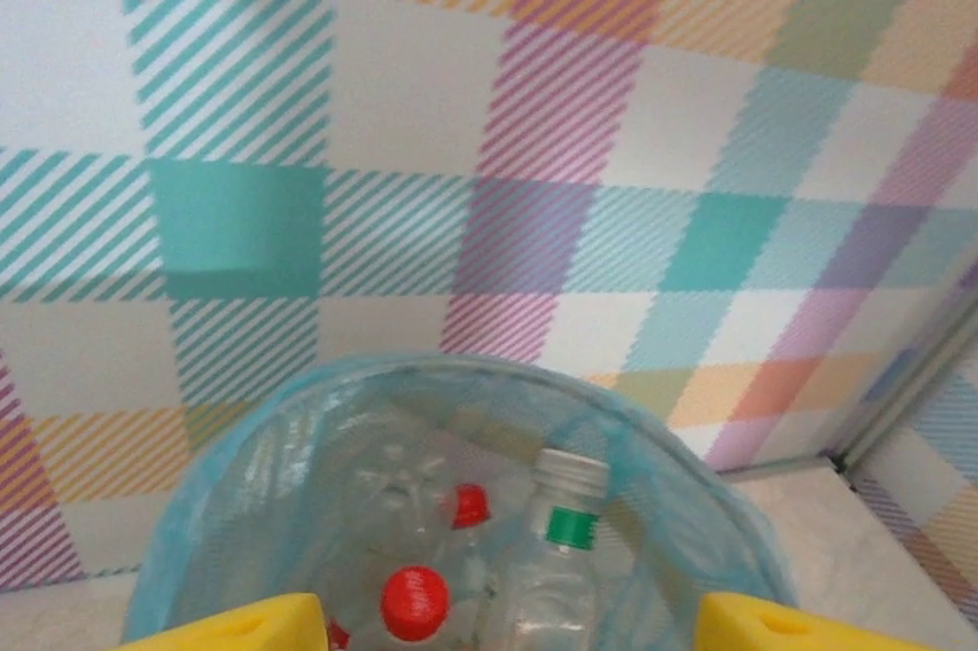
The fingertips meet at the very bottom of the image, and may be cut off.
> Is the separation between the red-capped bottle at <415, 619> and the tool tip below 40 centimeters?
yep
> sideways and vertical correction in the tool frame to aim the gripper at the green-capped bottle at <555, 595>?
right: 2.5 centimeters, down: 16.1 centimeters
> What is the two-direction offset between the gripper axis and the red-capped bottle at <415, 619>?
left: 3.9 centimeters, down: 13.5 centimeters
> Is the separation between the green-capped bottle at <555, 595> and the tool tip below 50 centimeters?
yep
